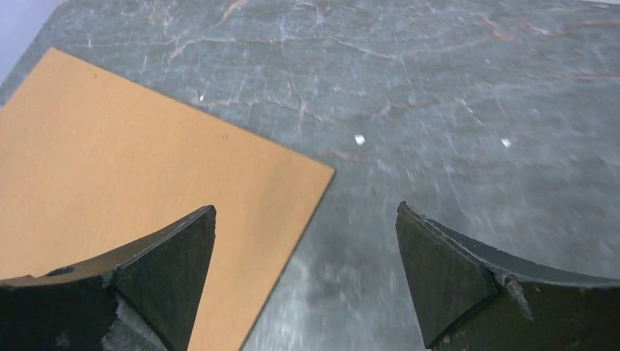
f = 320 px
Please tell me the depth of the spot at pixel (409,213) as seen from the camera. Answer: The camera depth at the spot at pixel (409,213) is 130 mm.
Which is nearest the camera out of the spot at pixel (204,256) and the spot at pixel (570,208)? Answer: From the camera's viewpoint, the closer of the spot at pixel (204,256) and the spot at pixel (570,208) is the spot at pixel (204,256).
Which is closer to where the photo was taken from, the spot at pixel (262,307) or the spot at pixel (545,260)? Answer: The nearer to the camera, of the spot at pixel (262,307) and the spot at pixel (545,260), is the spot at pixel (545,260).
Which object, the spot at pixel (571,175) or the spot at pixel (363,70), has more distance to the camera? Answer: Between the spot at pixel (363,70) and the spot at pixel (571,175), the one that lies farther from the camera is the spot at pixel (363,70).
